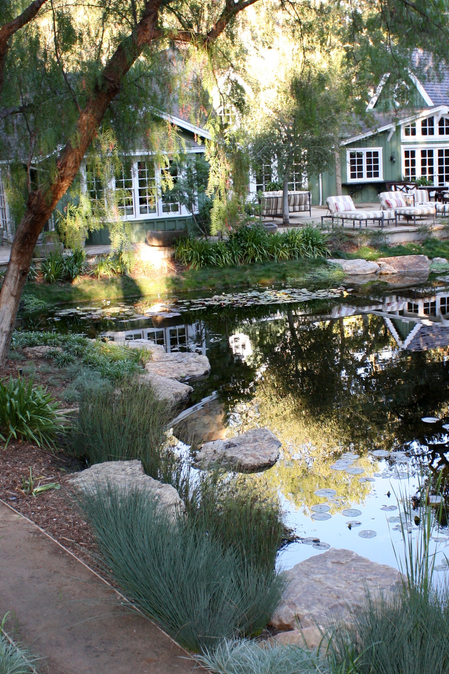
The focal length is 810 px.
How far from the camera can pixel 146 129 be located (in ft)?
31.0

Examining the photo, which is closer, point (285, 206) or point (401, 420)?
point (401, 420)

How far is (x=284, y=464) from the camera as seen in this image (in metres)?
7.82

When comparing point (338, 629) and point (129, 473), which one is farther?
point (129, 473)

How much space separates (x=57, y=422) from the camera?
7479 millimetres

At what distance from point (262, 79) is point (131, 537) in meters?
17.2

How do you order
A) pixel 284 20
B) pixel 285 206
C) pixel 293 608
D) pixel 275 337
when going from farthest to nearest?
pixel 285 206, pixel 275 337, pixel 284 20, pixel 293 608

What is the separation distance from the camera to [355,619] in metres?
4.03

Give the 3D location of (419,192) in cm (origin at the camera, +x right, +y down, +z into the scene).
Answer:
(618, -458, 2560)

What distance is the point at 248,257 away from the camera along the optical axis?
19.7 m

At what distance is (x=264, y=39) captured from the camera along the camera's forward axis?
9.65 meters

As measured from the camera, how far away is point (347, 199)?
80.3ft

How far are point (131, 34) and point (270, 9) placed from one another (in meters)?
2.12

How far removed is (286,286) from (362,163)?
12.3 meters

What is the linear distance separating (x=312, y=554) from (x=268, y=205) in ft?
68.8

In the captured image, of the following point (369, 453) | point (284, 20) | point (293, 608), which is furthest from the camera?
point (284, 20)

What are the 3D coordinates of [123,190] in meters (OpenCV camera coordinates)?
(-1.68, -2.44, 13.59)

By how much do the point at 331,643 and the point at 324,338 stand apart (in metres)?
9.76

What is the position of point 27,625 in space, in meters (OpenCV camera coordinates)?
(-0.97, 1.42, 4.01)

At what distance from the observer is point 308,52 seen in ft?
31.1

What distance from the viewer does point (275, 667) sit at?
3.58 metres

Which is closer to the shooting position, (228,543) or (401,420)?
(228,543)

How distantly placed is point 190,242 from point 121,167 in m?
9.69
